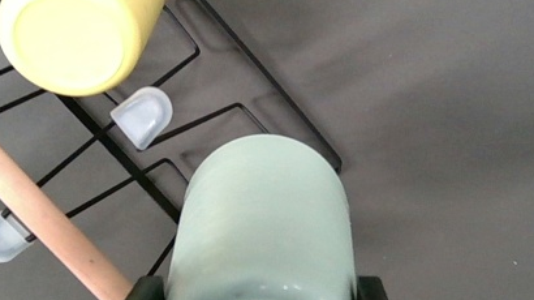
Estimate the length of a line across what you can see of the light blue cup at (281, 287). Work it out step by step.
Real span ~ 5.2 cm
Opposite edges: (167, 287), (353, 287)
Span in pixels = 353 - 167 = 186 px
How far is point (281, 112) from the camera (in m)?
0.36
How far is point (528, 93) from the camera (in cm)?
33.7
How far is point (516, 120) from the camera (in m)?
0.34
